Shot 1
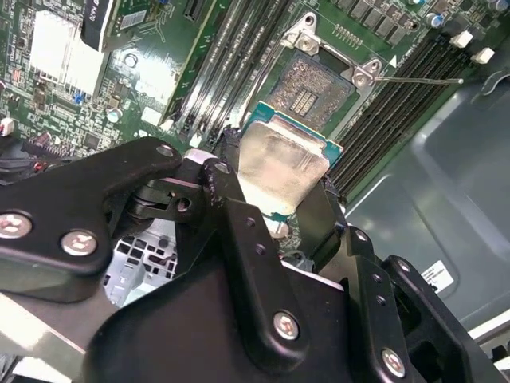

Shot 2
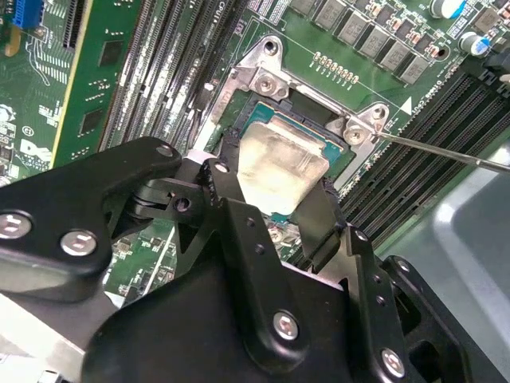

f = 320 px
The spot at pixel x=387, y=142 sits 14.9 cm from the camera.
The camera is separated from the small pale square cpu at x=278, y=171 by 14.7 cm.
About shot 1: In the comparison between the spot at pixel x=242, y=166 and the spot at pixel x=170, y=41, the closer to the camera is the spot at pixel x=242, y=166.
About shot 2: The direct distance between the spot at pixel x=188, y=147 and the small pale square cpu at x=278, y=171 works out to 4.4 cm.
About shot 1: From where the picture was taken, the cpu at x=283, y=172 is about 14.7 cm away.
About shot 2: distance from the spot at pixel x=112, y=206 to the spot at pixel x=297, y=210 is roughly 9.7 cm
